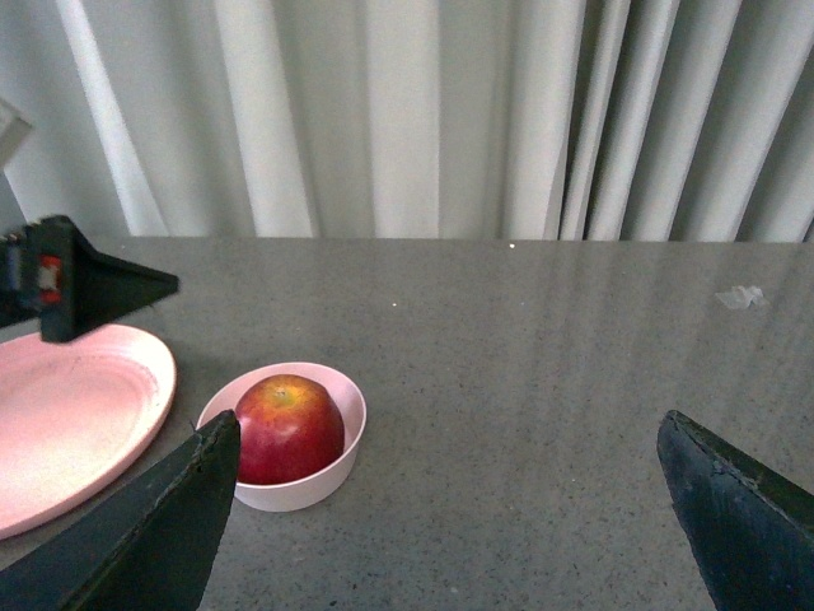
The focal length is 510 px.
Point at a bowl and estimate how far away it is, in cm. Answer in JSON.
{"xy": [295, 495], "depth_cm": 32.4}
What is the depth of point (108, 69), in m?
0.593
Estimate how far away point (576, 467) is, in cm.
38.3
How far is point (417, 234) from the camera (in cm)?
72.4
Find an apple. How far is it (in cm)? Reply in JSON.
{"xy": [293, 427], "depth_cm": 32.3}
